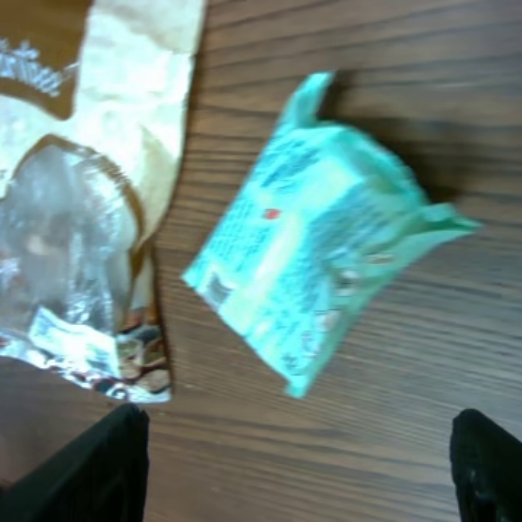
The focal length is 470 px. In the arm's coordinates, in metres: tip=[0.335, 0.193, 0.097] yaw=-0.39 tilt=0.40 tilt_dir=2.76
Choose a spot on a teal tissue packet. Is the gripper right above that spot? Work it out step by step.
Teal tissue packet: pixel (331, 222)
Going straight down, the gripper lands at: (404, 272)
Gap right in the picture ≈ -0.023 m
Gap up in the picture ≈ 0.017 m
Picture right, in the arm's axes = (cos(yaw), sin(yaw)) = (cos(-0.39), sin(-0.39)) = (0.925, -0.380)
Picture up, in the arm's axes = (-sin(yaw), cos(yaw)) = (0.380, 0.925)
Move = gap right × picture right + gap up × picture up = -0.023 × (0.925, -0.380) + 0.017 × (0.380, 0.925) = (-0.015, 0.024) m
Goal = tip + move = (0.335, 0.193) + (-0.015, 0.024) = (0.320, 0.217) m
Distance to move = √((-0.015)² + 0.024²) = 0.028 m
Lined up (within 0.02 m)? 0.028 ≥ 0.02, so no
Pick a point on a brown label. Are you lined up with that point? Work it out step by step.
Brown label: pixel (21, 34)
Going straight down, the gripper lands at: (404, 272)
Gap right in the picture ≈ -0.167 m
Gap up in the picture ≈ 0.076 m
Picture right, in the arm's axes = (cos(yaw), sin(yaw)) = (cos(-0.39), sin(-0.39)) = (0.925, -0.380)
Picture up, in the arm's axes = (-sin(yaw), cos(yaw)) = (0.380, 0.925)
Move = gap right × picture right + gap up × picture up = -0.167 × (0.925, -0.380) + 0.076 × (0.380, 0.925) = (-0.126, 0.134) m
Goal = tip + move = (0.335, 0.193) + (-0.126, 0.134) = (0.209, 0.327) m
Distance to move = √((-0.126)² + 0.134²) = 0.184 m
Lined up (within 0.02 m)? 0.184 ≥ 0.02, so no
